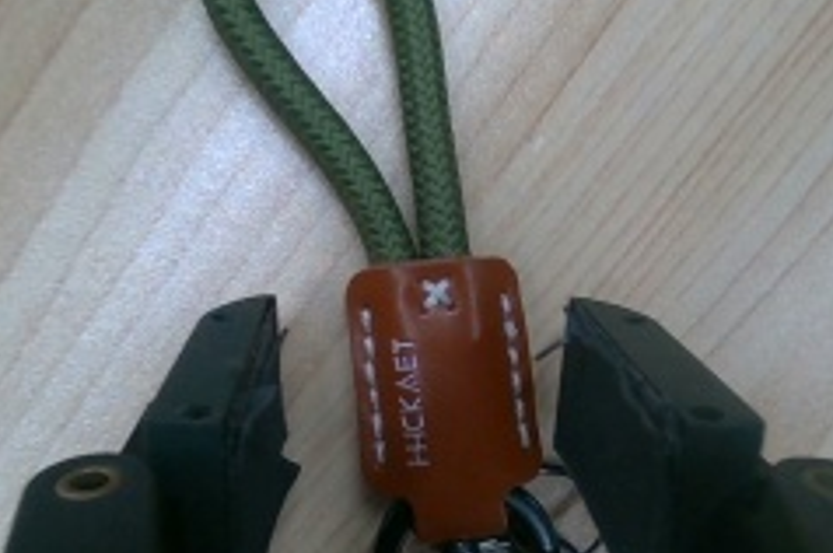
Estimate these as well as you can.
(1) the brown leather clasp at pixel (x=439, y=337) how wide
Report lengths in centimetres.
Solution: 2.2cm
